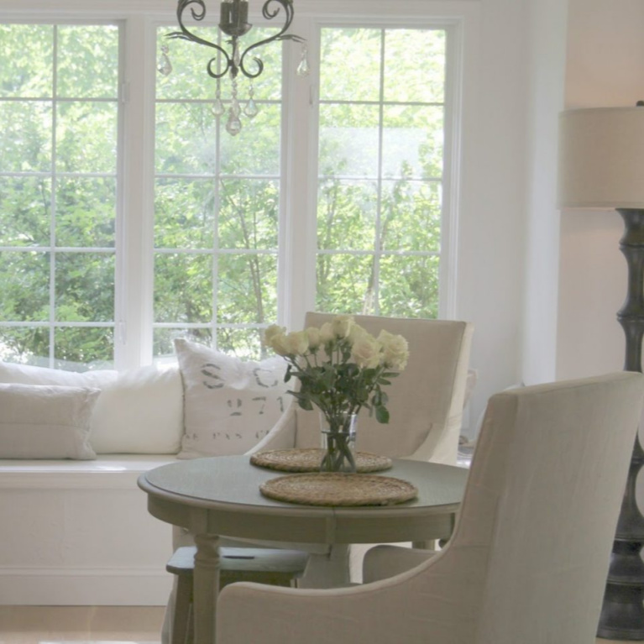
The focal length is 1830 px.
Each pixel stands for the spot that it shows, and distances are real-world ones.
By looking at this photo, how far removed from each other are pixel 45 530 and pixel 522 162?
2664 millimetres

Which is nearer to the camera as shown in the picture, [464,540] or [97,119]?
[464,540]

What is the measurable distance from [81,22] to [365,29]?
4.05 feet

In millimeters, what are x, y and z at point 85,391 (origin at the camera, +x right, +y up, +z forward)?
(-923, -272, 7127)

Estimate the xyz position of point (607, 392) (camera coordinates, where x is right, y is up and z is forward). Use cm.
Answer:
(54, -13, 347)

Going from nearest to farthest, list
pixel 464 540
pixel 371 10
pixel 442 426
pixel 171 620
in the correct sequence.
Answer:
pixel 464 540
pixel 171 620
pixel 442 426
pixel 371 10

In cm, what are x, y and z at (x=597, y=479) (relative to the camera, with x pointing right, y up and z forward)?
(54, -31, 357)

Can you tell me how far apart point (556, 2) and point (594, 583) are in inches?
149

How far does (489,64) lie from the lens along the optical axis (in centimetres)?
791

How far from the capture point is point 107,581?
6802 millimetres

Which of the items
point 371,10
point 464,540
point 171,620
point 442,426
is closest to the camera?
point 464,540

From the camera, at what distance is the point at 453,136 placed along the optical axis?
26.3 ft

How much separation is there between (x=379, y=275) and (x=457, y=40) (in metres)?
1.08

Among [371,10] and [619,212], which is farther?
[371,10]

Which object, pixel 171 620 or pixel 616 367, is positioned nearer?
pixel 171 620

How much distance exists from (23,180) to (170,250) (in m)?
0.70

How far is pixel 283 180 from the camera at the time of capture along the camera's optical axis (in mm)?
7998

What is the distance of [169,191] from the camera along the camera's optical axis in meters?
7.99

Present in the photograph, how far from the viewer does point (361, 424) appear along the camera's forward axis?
20.4 feet

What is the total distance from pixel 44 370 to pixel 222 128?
4.36 ft

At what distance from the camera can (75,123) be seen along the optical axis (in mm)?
7951

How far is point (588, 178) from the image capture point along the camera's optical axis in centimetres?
602

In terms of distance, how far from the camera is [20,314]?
7.99m
